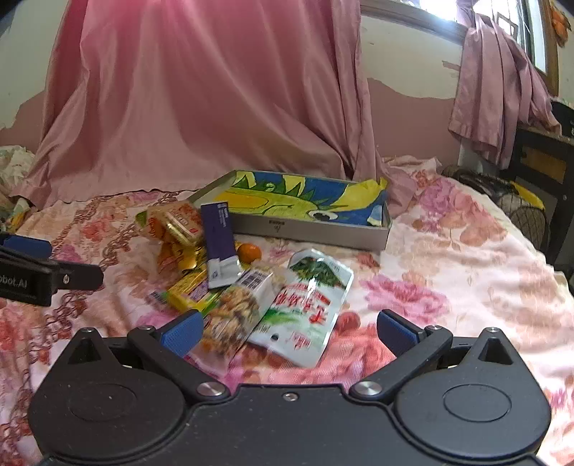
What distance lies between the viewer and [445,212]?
0.45 meters

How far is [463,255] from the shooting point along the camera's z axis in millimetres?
363

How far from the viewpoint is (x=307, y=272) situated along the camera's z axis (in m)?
0.32

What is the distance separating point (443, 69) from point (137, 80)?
3.015 ft

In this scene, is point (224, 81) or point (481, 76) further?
point (481, 76)

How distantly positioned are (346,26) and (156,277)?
0.66 metres

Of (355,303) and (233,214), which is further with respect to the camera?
(233,214)

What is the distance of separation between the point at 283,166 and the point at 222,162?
0.539ft

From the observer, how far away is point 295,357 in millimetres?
240

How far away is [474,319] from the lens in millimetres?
270

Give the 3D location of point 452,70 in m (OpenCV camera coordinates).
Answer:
(0.508, -0.553, 0.588)

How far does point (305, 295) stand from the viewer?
290mm

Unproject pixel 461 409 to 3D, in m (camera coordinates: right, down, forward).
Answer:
(0.038, 0.036, 0.043)

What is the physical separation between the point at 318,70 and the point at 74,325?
2.152ft

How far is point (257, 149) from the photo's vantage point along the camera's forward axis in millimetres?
596

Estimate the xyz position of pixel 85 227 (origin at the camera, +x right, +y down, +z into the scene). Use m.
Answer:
(-0.403, -0.040, 0.417)

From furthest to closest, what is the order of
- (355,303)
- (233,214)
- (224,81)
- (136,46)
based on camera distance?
1. (136,46)
2. (224,81)
3. (233,214)
4. (355,303)

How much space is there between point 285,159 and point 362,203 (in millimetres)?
210

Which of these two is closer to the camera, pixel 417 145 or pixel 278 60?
pixel 278 60

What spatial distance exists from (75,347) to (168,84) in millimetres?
758

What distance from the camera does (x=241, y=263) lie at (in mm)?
347

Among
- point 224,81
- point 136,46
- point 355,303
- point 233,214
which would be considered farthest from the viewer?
point 136,46

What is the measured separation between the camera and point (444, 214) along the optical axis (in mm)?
452
